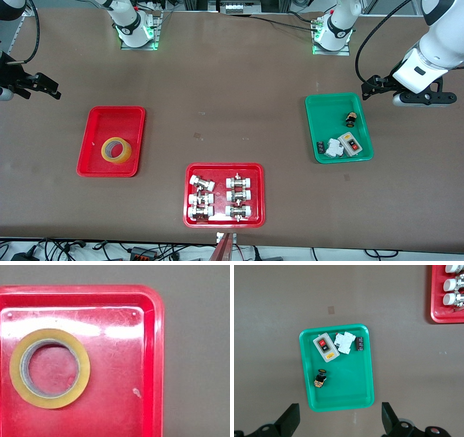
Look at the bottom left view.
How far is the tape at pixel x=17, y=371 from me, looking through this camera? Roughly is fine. 50 cm.
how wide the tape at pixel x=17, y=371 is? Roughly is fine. 11 cm.
